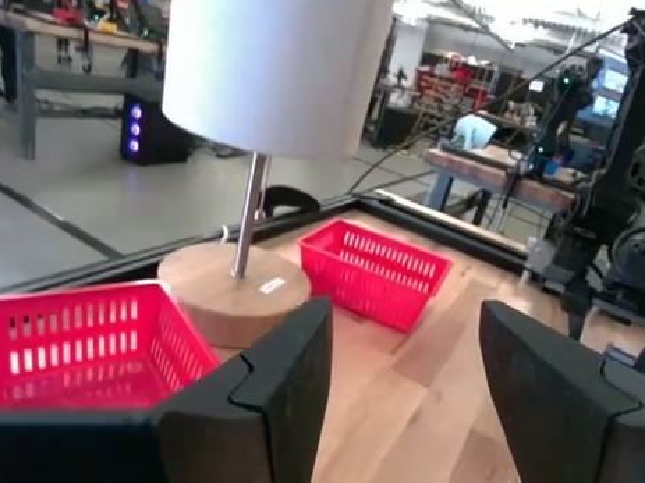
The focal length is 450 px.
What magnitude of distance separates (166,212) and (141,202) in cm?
17.5

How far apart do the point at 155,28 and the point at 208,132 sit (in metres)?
3.098

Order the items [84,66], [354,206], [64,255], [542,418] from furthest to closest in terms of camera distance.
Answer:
[84,66]
[64,255]
[354,206]
[542,418]

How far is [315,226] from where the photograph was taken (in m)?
0.629

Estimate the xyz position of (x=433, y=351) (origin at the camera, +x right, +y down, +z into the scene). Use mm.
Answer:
(97, 95, 382)

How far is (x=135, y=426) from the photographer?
0.036m

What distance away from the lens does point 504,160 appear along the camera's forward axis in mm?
1385

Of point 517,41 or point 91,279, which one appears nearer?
point 91,279

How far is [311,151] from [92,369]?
21.0cm

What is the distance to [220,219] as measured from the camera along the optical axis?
8.511ft

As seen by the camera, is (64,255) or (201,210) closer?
(64,255)

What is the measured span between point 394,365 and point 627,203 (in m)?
0.333

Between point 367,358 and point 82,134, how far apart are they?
371.8cm

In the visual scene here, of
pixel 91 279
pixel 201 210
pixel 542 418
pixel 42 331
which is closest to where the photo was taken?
pixel 542 418

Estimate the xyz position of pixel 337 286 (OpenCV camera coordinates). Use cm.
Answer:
(1.6, 4.3, 43.9)

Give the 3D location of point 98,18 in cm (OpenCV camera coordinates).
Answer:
(-132.6, -132.6, 281.4)

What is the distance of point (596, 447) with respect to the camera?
5.8cm

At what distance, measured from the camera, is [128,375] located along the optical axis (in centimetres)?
31.8

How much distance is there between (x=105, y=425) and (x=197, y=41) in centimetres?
30.9

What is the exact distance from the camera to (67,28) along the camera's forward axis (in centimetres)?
269.4

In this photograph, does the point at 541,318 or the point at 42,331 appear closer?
the point at 42,331

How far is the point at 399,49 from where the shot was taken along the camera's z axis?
159.61 inches

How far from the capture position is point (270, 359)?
74 mm
